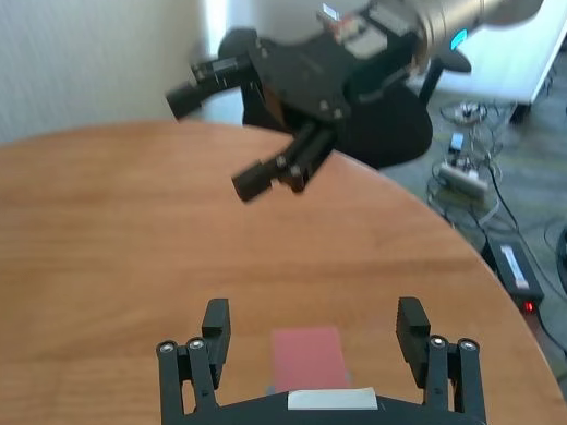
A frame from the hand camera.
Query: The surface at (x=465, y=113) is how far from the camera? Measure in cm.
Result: I'd say 204.9 cm.
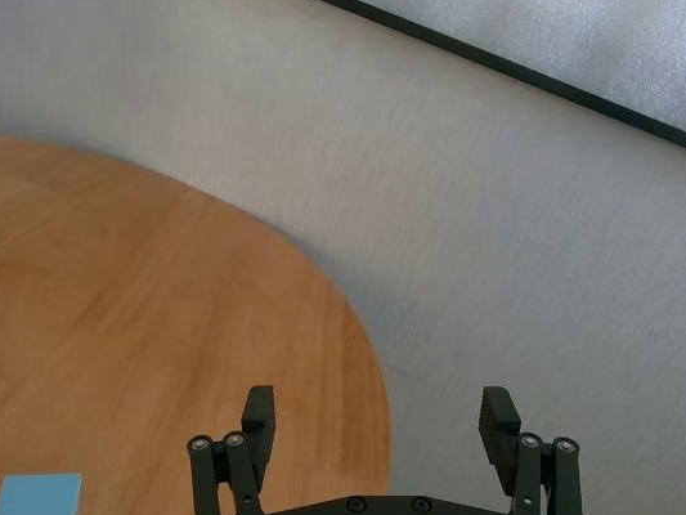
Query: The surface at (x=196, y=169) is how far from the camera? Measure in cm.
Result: I'd say 59.0 cm.
